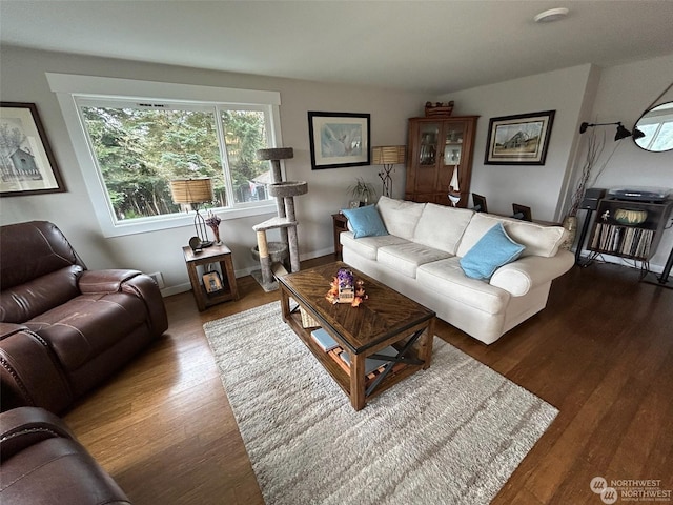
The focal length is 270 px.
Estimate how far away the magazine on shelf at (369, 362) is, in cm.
167.1
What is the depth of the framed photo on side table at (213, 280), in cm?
273.2
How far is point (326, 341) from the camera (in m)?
1.833
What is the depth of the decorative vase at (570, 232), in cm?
285.5
